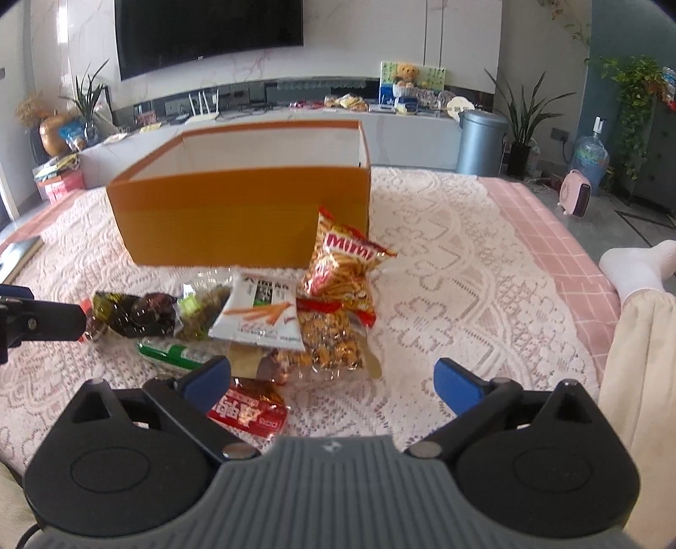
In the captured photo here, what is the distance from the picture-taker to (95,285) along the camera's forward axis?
32.2 cm

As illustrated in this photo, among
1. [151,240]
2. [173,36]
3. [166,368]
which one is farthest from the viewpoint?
[173,36]

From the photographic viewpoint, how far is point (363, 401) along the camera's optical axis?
0.23 meters

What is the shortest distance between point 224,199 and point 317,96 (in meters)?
1.72

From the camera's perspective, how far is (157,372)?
0.786ft

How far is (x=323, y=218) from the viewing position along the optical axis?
28.9 cm

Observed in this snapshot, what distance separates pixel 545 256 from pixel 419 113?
57.38 inches

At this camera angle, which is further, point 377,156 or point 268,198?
point 377,156

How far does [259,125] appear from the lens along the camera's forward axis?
42.9 cm

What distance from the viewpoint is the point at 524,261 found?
36.0 centimetres

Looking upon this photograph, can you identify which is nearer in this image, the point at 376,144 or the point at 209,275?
the point at 209,275

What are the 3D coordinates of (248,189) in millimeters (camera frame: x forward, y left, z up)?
(280, 80, 89)

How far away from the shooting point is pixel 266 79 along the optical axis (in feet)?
5.13

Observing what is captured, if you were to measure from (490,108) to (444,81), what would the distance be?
35.0 centimetres

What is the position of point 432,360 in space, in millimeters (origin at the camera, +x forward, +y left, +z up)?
(255, -83, -64)

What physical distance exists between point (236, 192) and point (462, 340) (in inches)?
9.85

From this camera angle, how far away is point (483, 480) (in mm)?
48

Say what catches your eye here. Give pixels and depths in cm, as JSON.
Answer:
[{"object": "white pouch", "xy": [258, 313], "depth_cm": 22.7}, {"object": "brown packet", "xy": [258, 363], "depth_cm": 22.1}, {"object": "red packet", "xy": [249, 412], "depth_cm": 20.9}]
